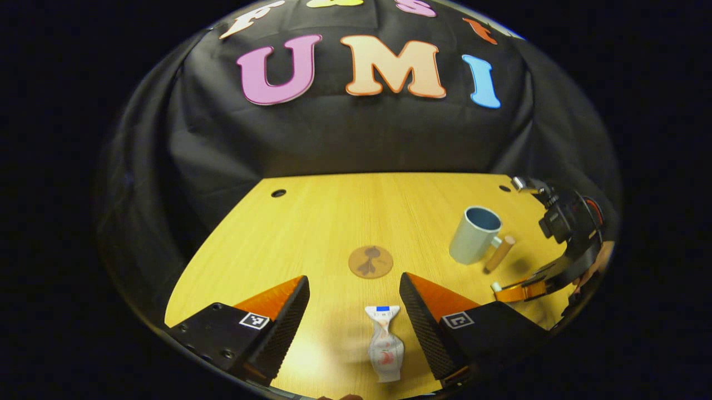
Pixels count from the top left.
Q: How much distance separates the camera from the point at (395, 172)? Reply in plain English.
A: Maybe 26.0 inches.
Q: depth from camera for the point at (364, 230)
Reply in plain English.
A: About 15.0 inches from the camera.
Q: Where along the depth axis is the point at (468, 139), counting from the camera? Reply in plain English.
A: Roughly 21.8 inches from the viewpoint.
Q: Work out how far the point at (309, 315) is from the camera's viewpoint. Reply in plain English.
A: 8.1 inches from the camera.
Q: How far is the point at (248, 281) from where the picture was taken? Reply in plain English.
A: About 9.9 inches from the camera.
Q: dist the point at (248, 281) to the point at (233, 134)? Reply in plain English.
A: Just about 22.1 inches.
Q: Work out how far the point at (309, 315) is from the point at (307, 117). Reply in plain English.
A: ~23.1 inches
